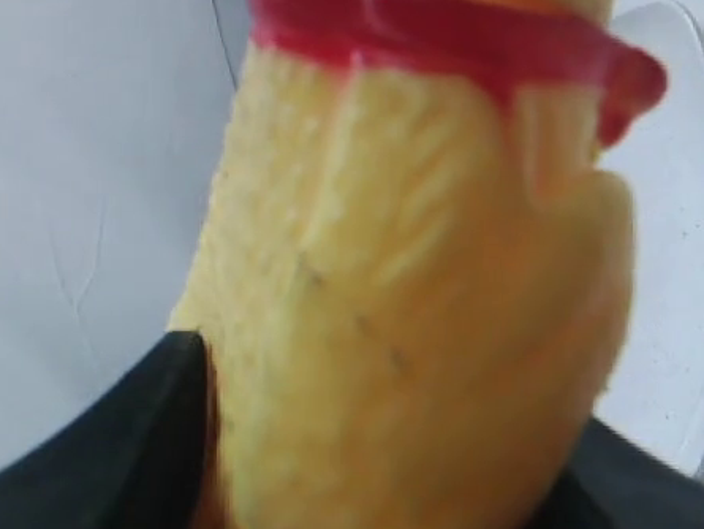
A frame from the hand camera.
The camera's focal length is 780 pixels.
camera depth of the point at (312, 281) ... 7 centimetres
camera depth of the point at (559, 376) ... 8 centimetres
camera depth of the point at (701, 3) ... 37 centimetres
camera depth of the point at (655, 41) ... 38 centimetres
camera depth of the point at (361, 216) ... 7 centimetres
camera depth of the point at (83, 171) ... 78 centimetres
